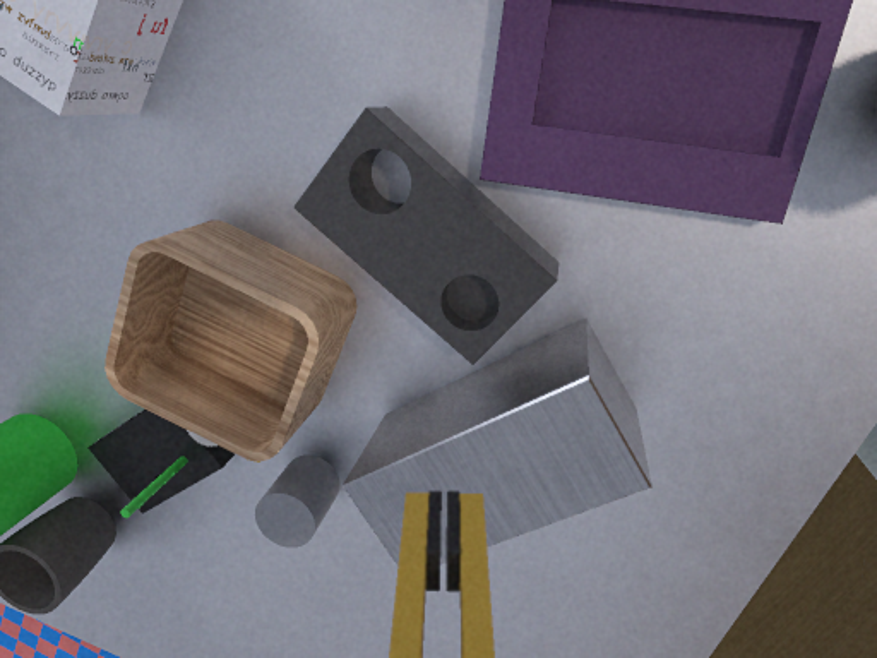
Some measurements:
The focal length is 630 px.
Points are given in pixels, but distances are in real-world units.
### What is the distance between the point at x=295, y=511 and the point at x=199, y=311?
0.107 meters

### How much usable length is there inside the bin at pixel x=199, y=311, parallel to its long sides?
0.077 meters

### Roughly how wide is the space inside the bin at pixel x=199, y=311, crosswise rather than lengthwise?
0.069 meters

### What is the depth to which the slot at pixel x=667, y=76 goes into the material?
0.007 meters

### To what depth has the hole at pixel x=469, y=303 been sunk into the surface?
0.012 meters

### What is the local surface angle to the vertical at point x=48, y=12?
90 deg

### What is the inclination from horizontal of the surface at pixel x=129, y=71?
90 deg

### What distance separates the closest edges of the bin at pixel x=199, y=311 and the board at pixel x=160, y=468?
0.016 meters

